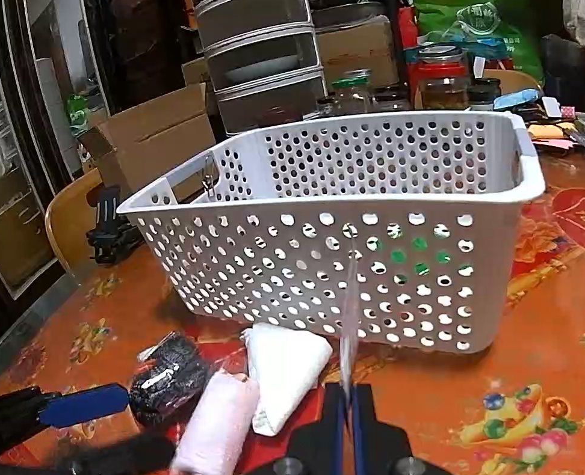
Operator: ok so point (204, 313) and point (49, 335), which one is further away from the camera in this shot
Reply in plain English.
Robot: Point (49, 335) is further away.
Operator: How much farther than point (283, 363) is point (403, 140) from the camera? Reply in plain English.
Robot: Around 5.0 in, I think.
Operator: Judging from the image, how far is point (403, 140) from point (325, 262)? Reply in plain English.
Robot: It's about 8.1 in.
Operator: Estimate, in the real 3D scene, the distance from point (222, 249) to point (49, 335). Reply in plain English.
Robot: ~13.2 in
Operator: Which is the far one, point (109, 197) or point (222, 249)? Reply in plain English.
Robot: Point (109, 197) sits farther back.
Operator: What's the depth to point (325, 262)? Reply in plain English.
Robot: About 8.2 in from the camera.
